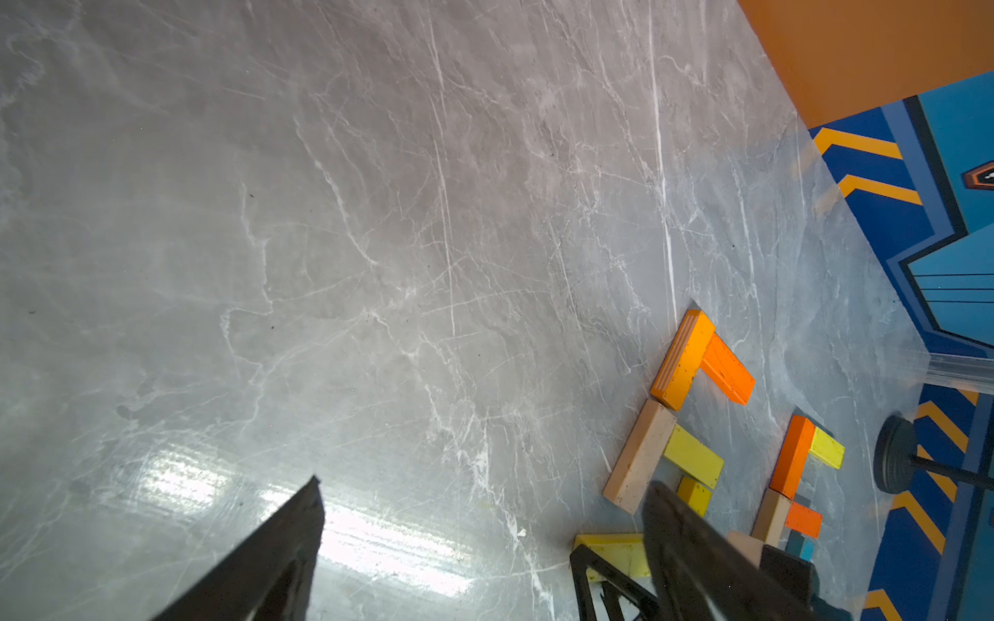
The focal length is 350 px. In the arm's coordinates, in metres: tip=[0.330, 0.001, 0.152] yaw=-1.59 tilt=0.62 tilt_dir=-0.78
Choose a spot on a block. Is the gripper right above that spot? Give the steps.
Block: pixel (654, 428)
Going straight down, the gripper lands at: (390, 385)
Gap right in the picture ≈ 0.220 m
Gap up in the picture ≈ -0.057 m
Picture right, in the arm's axes = (cos(yaw), sin(yaw)) = (cos(-1.59), sin(-1.59)) = (-0.019, -1.000)
Picture up, in the arm's axes = (-sin(yaw), cos(yaw)) = (1.000, -0.019)
Move = gap right × picture right + gap up × picture up = 0.220 × (-0.019, -1.000) + (-0.057) × (1.000, -0.019) = (-0.061, -0.219) m
Goal = tip + move = (0.330, 0.001) + (-0.061, -0.219) = (0.269, -0.218) m
Distance to move = √((-0.061)² + (-0.219)²) = 0.227 m
Lined up (within 0.02 m)? 0.227 ≥ 0.02, so no
